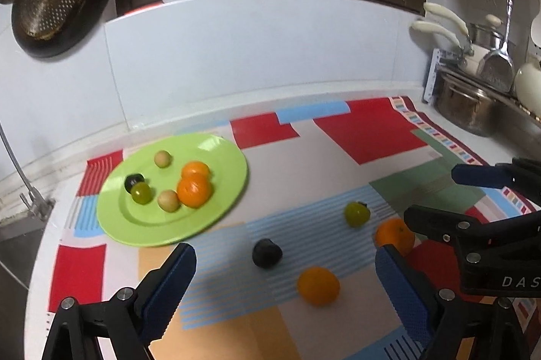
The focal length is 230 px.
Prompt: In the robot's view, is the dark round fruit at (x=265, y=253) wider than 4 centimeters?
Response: Nope

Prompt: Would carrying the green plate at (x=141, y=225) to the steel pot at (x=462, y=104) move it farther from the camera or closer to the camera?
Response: Farther

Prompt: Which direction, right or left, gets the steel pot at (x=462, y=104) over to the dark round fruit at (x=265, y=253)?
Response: Left

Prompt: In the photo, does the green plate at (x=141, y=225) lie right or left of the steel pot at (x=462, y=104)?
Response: Left

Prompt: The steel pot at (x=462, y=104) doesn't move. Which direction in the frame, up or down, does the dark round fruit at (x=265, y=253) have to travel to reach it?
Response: Up

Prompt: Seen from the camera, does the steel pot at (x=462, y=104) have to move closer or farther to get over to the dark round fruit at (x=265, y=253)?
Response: Closer

